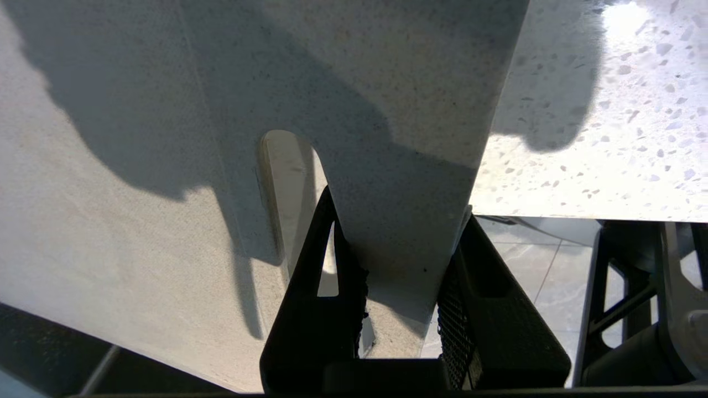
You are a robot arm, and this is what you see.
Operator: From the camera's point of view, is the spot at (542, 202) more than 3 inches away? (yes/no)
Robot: Yes
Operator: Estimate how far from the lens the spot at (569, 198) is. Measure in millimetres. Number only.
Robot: 155
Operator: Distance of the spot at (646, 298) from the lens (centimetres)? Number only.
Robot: 48.9
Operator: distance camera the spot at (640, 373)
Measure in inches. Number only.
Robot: 16.2
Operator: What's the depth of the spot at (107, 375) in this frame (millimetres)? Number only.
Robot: 642
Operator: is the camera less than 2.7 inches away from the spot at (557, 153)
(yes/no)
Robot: No
